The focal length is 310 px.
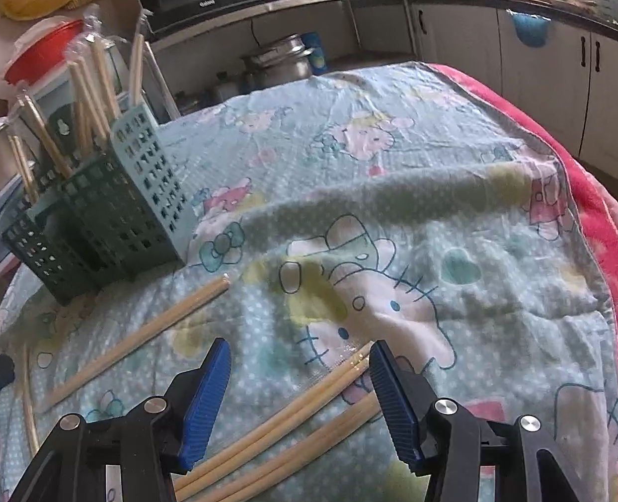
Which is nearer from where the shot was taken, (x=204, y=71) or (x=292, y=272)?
(x=292, y=272)

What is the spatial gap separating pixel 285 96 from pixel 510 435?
53.8 centimetres

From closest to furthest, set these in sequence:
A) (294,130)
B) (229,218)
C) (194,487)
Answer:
(194,487), (229,218), (294,130)

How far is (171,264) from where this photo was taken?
229mm

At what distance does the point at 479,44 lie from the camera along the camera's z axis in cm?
92.9

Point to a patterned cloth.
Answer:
(402,167)

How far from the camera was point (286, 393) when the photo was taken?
135 mm

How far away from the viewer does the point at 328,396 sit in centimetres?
12.8

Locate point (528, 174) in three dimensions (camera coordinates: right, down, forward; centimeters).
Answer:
(16.5, -6.0, 18.1)

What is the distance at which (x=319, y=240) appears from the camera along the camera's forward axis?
0.203 m

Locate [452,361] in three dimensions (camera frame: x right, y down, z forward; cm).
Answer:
(6.7, 5.0, 12.4)

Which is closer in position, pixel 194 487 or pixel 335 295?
pixel 194 487

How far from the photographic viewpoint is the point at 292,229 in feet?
0.697

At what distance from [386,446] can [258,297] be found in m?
0.113

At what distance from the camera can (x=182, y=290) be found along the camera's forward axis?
0.672 feet

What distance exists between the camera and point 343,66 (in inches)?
45.96

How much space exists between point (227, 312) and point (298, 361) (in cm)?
5.9

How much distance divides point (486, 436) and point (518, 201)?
0.585 feet
